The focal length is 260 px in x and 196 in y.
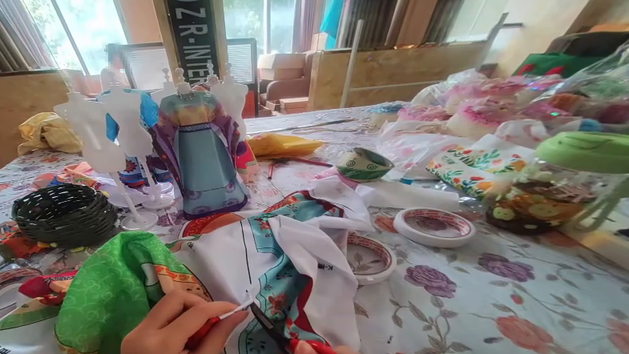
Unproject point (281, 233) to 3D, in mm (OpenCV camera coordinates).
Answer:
(-37, 87, 293)

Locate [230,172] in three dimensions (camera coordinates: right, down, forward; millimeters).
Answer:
(-126, -12, 382)

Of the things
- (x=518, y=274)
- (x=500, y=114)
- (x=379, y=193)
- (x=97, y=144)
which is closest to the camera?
(x=97, y=144)

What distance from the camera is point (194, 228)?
0.35 meters

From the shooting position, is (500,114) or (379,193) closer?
(379,193)

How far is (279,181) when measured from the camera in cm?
55.1

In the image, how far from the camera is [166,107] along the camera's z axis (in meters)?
0.29

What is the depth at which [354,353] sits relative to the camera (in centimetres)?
16.7

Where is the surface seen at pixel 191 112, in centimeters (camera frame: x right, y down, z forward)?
(-14.7, -10.4, 30.3)

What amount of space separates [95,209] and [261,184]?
0.32 metres

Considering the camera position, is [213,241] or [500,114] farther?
[500,114]

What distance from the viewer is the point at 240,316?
0.17 metres

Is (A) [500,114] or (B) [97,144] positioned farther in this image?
(A) [500,114]

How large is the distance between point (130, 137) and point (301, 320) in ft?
1.27

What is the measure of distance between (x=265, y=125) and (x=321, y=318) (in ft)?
3.19

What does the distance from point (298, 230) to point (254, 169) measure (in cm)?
34.1

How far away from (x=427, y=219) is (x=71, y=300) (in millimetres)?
469

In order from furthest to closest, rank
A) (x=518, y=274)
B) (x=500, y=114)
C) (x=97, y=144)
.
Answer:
(x=500, y=114)
(x=518, y=274)
(x=97, y=144)

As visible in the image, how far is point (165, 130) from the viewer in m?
0.30

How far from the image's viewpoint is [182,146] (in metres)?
0.33

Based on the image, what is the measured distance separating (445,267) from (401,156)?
1.197 feet

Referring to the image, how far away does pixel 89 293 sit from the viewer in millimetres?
148

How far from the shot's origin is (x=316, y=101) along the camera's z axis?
2890 millimetres
